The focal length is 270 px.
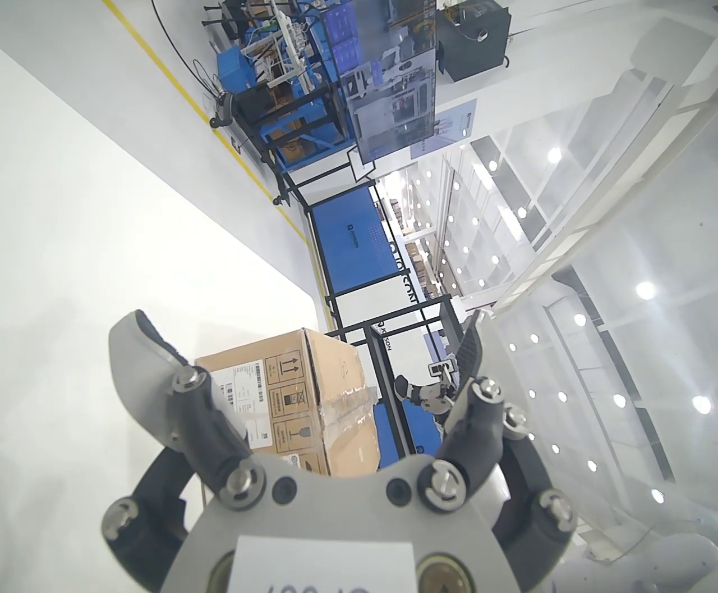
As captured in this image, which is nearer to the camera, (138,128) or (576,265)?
(138,128)

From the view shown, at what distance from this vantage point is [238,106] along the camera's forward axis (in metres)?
2.19

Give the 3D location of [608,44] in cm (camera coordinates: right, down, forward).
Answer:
(316.4, -305.2, 270.0)

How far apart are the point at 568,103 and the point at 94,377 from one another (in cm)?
525.6

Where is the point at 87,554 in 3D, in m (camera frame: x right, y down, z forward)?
(-0.194, 0.192, 0.174)

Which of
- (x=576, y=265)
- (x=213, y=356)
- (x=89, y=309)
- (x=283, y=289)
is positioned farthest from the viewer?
(x=576, y=265)

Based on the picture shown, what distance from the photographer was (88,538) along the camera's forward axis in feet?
0.59

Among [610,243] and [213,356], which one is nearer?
[213,356]

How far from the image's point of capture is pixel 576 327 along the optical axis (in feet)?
15.64

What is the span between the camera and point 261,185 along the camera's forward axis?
264.9cm

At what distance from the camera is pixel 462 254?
18.538 feet

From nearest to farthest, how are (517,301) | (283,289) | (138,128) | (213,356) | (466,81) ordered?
(213,356) < (283,289) < (138,128) < (466,81) < (517,301)

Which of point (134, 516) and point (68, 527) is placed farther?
point (68, 527)

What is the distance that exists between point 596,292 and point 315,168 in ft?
16.32

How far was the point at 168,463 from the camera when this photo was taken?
0.262 ft

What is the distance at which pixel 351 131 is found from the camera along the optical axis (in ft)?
8.71

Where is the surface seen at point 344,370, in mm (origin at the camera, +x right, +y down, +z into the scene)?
(3, 113, 436)

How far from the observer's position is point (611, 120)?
140.22 inches

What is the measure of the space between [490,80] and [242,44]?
289.8 centimetres

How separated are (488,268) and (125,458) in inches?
244.78

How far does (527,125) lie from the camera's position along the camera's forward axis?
397.1 cm

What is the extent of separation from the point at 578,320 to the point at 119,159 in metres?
6.39

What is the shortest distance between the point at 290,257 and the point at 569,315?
17.325 feet
